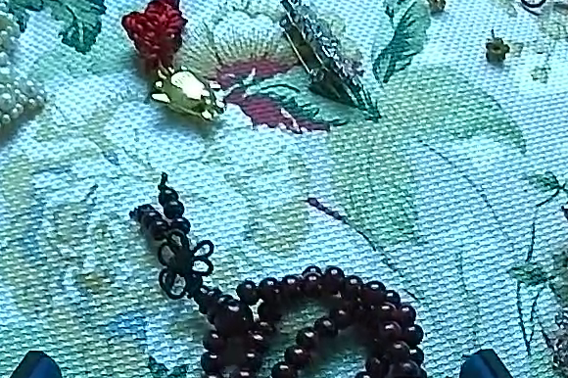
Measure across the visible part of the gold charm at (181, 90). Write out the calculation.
True span: about 2.0 cm
Endpoints: (155, 77), (220, 111)
Apparent span = sqrt((220 - 155)^2 + (111 - 77)^2) = 73 px
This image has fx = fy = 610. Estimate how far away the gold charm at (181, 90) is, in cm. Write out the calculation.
Distance = focal length * true span / apparent span = 610 * 2.0 / 73 = 16.7 cm
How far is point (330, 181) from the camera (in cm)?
15.2
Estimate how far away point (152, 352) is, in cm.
13.0
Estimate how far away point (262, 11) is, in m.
0.180
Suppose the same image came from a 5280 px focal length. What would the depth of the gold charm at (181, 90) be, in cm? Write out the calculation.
Distance = focal length * true span / apparent span = 5280 * 2.0 / 73 = 144.7 cm
